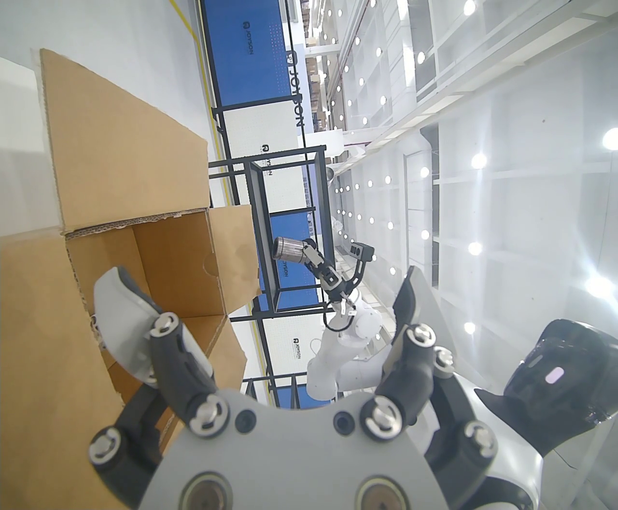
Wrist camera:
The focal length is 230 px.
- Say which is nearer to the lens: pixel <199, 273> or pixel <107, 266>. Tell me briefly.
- Going with pixel <107, 266>.
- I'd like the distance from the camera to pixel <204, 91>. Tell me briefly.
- 2641 mm.
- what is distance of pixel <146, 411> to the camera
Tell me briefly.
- Somewhere near 78 mm.
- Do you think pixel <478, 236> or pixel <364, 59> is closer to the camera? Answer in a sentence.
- Pixel <478, 236> is closer to the camera.
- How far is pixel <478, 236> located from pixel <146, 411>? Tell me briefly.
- Estimated: 5154 mm.
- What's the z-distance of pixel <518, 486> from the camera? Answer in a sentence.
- Pixel <518, 486> sits about 306 mm away.
